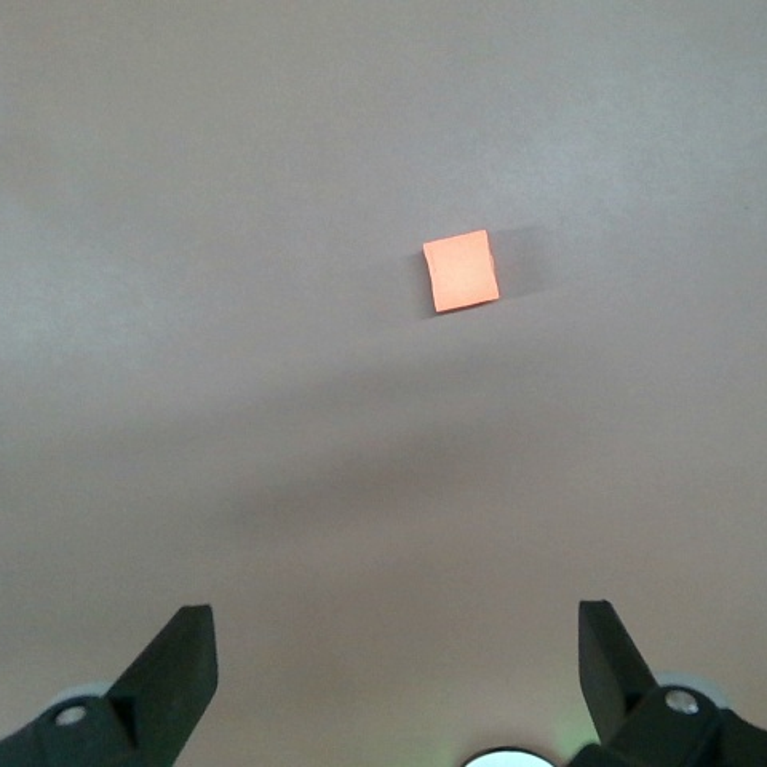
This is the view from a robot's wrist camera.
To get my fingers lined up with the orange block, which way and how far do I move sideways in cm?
right: 3.5
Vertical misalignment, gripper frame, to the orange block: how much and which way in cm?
up: 12.3
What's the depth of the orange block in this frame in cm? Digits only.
56.1
